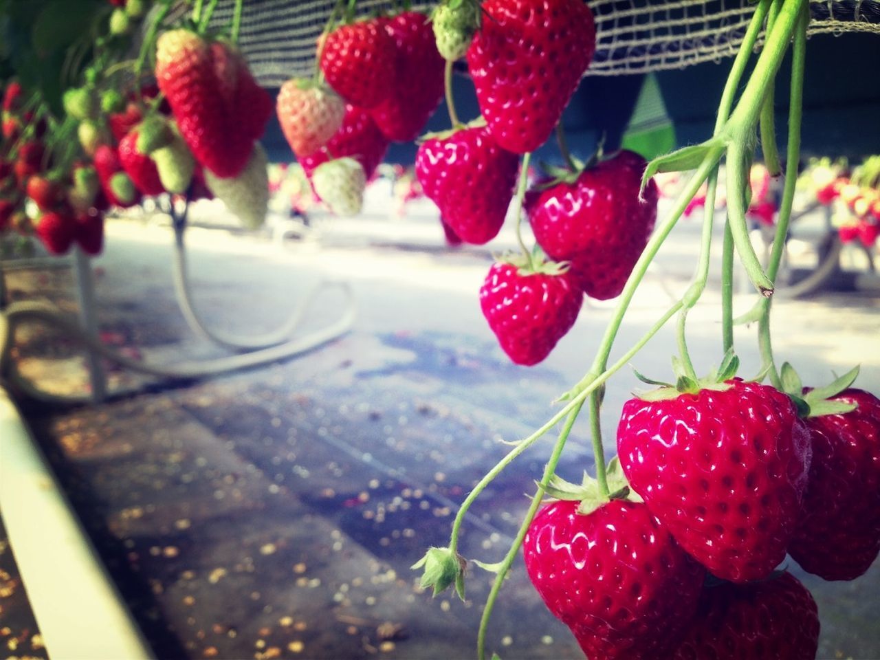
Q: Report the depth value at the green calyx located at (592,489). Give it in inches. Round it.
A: 10 inches
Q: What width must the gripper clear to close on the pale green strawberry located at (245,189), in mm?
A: 30 millimeters
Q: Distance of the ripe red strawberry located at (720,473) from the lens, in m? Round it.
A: 0.23 meters
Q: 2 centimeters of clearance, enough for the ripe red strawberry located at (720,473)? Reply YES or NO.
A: NO
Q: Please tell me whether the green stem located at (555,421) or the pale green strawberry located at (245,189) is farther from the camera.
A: the pale green strawberry
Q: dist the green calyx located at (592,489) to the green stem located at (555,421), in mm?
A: 50 millimeters
